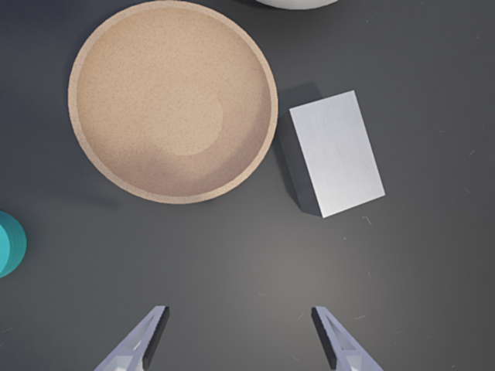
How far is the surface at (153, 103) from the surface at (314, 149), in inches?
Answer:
5.3 in
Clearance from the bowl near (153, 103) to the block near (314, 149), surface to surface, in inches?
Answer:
0.4 in
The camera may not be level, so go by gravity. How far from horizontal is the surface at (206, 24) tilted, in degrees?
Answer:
66°
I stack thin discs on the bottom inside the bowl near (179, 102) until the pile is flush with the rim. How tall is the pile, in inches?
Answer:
1.4 in
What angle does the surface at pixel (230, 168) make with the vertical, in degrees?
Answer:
39°
